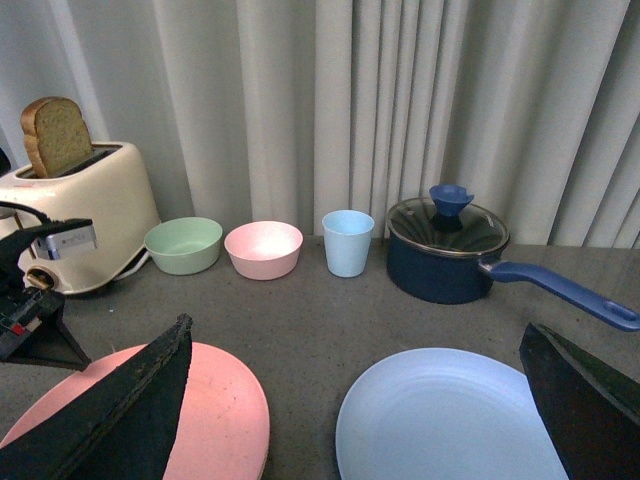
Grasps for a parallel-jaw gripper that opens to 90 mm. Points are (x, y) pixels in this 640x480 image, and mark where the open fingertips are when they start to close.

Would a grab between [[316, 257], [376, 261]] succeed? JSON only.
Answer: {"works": false, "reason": "slips"}

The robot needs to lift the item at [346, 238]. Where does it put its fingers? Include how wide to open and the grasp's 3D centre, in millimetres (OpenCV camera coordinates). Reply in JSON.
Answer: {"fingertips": [[318, 247], [375, 250]], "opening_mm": 81, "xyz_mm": [38, 5, 566]}

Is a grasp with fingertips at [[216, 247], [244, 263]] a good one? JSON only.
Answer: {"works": false, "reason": "blocked"}

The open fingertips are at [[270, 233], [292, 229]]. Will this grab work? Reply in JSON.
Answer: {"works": false, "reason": "finger_hits_object"}

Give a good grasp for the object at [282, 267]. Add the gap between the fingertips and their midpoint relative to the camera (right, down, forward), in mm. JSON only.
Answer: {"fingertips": [[272, 253], [308, 241]], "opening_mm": 66, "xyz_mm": [-46, 4, 630]}

